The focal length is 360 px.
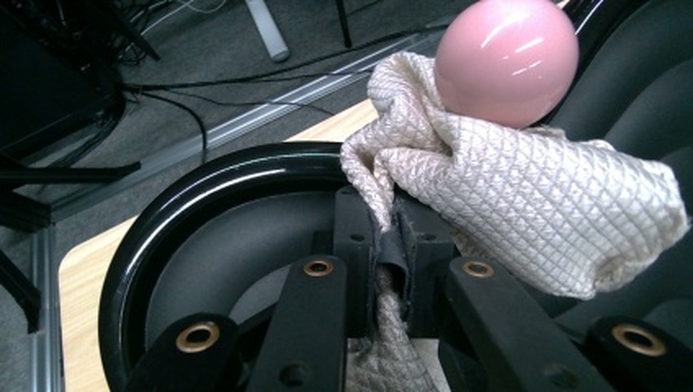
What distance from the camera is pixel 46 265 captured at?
1.127 meters

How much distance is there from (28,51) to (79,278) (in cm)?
107.0

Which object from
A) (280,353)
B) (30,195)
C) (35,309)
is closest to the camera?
(280,353)

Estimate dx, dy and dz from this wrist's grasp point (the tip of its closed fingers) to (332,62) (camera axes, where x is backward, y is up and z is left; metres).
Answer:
(-1.140, 0.477, 0.052)

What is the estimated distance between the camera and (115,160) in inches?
49.44

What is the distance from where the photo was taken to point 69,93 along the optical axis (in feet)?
3.914

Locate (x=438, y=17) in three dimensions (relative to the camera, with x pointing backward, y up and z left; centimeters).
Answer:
(-124.3, 63.1, -33.4)

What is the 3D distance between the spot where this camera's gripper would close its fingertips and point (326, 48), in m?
1.296

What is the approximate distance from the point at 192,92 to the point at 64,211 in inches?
23.63

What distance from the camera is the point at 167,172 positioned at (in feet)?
3.919

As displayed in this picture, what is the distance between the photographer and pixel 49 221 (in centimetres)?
119.5

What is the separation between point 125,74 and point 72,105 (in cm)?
27.5

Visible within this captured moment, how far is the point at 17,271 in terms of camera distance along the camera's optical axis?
103.6 centimetres

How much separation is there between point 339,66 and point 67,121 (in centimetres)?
100.0

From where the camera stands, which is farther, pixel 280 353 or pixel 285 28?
pixel 285 28

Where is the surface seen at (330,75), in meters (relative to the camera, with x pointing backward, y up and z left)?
(-1.230, 0.417, 0.046)

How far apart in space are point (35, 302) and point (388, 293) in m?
1.386

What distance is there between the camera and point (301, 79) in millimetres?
1250

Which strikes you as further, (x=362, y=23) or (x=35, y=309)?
(x=362, y=23)

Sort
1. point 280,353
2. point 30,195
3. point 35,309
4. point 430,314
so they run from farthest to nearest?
point 30,195 > point 35,309 > point 430,314 > point 280,353

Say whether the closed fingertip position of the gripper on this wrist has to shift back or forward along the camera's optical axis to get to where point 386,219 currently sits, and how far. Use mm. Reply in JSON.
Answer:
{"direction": "back", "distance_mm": 18}

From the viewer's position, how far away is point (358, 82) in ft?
3.928

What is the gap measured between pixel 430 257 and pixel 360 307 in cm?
1.9

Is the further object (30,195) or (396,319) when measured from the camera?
(30,195)

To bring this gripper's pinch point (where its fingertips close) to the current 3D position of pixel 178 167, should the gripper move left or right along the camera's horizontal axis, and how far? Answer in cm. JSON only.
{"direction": "left", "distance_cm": 57.0}

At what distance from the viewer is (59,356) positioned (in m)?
0.997

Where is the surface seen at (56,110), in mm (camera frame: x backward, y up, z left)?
(-1215, 296, 998)
